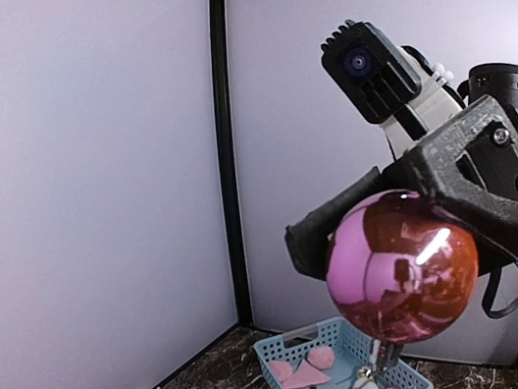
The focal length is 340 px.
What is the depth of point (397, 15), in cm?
57.0
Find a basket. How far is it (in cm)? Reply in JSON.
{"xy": [350, 344], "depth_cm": 68.2}
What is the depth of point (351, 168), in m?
0.71
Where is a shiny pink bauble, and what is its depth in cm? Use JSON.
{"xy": [402, 265], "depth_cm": 8.2}
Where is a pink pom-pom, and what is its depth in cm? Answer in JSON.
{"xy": [322, 356], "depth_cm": 65.6}
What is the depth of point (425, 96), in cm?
15.9
